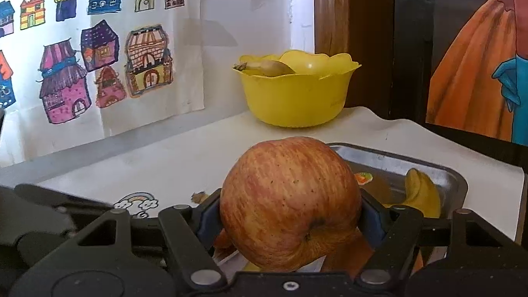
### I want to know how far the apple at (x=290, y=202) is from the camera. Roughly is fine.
4 inches or so.

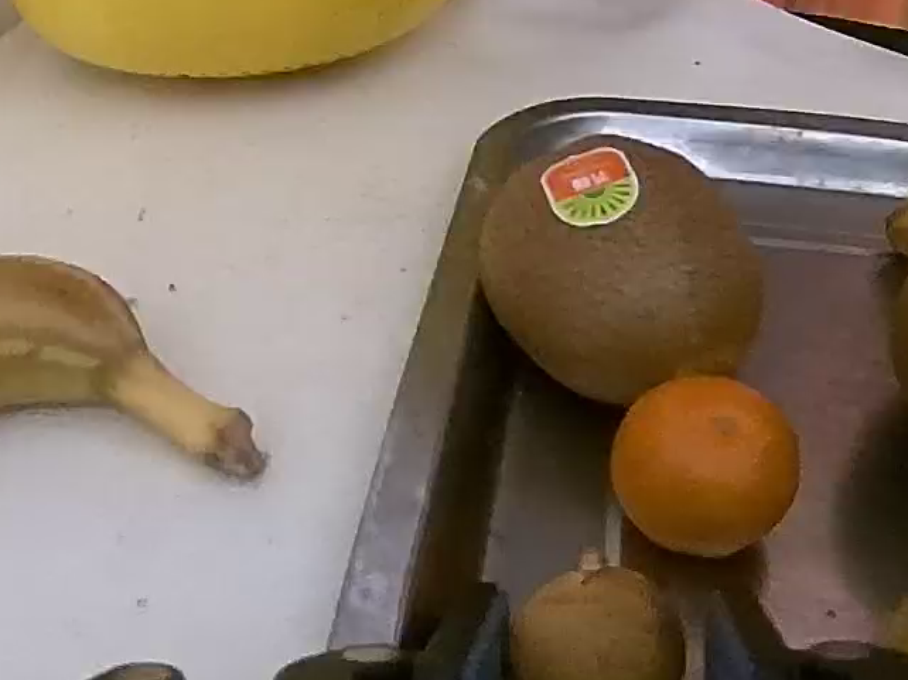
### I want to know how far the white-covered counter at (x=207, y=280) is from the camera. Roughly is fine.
9 inches or so.

